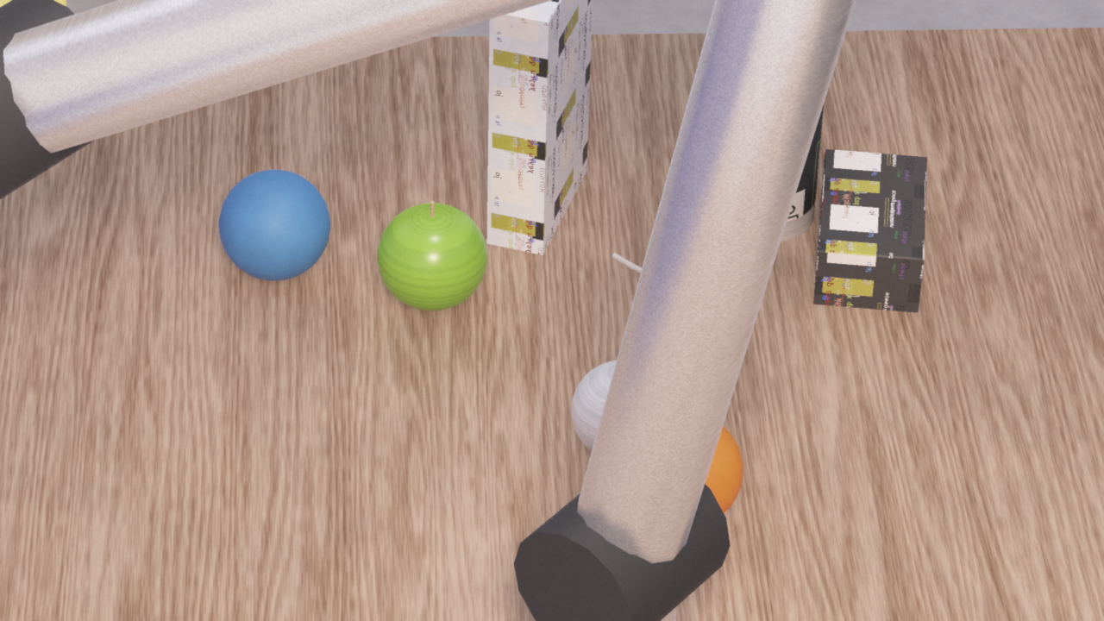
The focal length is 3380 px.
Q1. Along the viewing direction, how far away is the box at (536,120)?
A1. Its depth is about 2.00 meters.

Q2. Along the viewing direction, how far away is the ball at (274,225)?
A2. Its depth is about 1.99 meters.

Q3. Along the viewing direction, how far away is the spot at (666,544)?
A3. Its depth is about 1.64 meters.

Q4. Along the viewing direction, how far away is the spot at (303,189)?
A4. Its depth is about 2.00 meters.

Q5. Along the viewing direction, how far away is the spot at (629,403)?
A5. Its depth is about 1.58 meters.

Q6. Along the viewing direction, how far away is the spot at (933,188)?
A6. Its depth is about 2.12 meters.

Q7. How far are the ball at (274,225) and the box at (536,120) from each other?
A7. roughly 0.17 meters

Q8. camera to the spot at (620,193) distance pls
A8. The depth is 2.11 meters.

